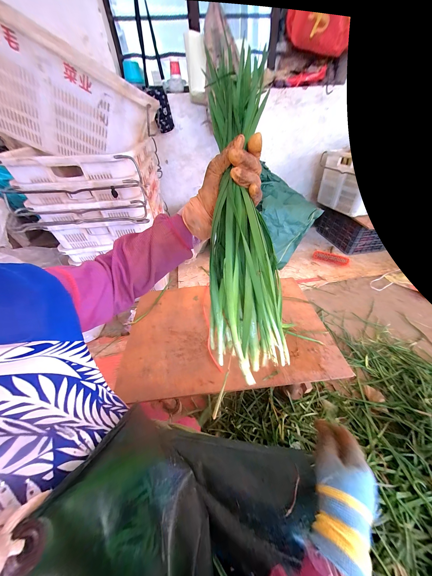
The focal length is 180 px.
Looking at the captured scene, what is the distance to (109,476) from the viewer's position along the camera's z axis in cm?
18.3

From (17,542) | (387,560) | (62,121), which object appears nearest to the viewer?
(17,542)

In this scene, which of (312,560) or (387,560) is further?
(387,560)

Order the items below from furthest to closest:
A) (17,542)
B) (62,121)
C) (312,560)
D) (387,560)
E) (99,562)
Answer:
1. (62,121)
2. (387,560)
3. (312,560)
4. (99,562)
5. (17,542)

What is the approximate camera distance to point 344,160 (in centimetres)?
120.5

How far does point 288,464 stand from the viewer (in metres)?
0.303

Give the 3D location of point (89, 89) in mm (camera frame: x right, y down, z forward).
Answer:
(-414, -652, 598)

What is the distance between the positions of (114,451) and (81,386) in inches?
3.32

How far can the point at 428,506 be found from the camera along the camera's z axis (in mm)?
462

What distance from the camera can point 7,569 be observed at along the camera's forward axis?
10.5cm

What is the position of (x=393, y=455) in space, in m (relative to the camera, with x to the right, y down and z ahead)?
(0.529, 0.498, 0.541)

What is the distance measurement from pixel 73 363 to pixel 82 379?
1.10 inches

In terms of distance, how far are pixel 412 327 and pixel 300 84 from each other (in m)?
1.551

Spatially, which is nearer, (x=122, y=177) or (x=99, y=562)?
(x=99, y=562)

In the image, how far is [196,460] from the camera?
0.300 m

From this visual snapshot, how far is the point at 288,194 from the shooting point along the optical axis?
1.261 metres

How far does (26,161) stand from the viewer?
1.837 ft

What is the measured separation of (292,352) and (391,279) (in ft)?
3.536

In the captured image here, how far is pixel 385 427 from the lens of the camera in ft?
1.971

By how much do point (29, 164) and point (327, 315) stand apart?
1.355 metres

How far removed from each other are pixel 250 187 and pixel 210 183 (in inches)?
2.57

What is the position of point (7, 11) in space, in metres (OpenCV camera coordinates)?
(-0.519, -0.689, 0.453)
